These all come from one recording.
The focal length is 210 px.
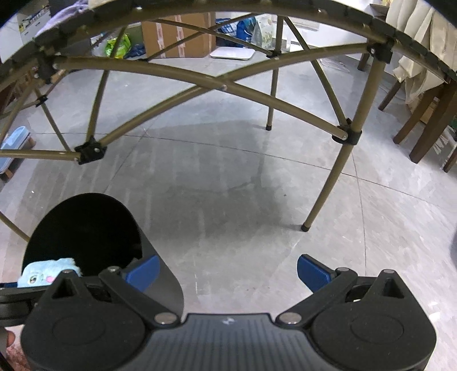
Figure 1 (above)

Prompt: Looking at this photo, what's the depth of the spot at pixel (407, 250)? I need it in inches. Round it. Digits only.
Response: 19

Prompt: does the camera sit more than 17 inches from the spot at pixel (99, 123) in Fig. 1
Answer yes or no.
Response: Yes

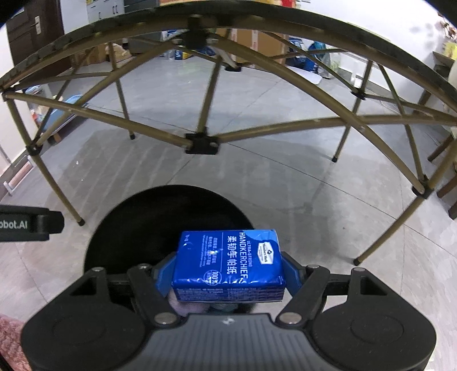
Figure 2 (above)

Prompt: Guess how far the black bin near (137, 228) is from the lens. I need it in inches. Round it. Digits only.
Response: 12

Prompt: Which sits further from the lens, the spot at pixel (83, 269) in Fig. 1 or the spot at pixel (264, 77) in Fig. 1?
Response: spot at pixel (264, 77) in Fig. 1

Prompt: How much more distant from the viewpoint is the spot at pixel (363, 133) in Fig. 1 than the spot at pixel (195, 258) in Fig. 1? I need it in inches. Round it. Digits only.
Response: 12

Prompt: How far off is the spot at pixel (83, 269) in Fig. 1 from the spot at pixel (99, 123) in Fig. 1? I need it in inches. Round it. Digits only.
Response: 31

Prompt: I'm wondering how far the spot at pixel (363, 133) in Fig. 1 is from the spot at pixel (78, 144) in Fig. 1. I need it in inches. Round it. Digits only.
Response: 51

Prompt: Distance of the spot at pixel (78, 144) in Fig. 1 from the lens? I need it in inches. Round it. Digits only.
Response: 29

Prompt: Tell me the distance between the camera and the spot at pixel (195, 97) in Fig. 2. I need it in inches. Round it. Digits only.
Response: 40

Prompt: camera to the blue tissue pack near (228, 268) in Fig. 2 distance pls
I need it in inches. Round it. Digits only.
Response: 5

